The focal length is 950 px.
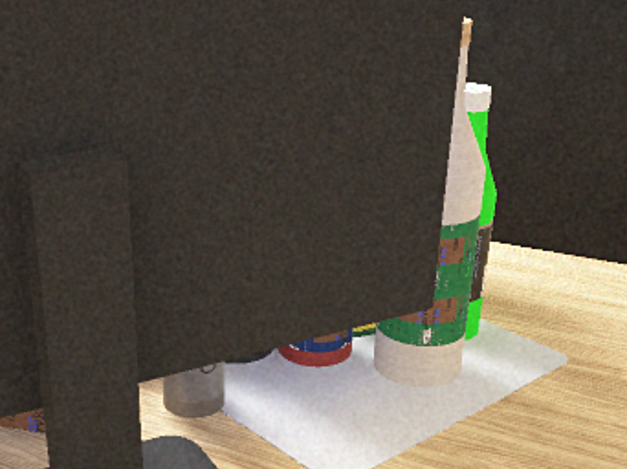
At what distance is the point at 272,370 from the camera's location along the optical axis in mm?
852

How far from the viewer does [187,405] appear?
0.770m

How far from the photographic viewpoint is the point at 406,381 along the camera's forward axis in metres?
0.840

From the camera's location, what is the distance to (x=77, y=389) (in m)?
0.546

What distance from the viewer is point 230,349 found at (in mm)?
630

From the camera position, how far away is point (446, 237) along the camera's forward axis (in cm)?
78.7

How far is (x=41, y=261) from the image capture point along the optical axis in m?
0.506

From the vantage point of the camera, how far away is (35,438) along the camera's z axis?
738 mm

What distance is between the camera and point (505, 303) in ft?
3.286
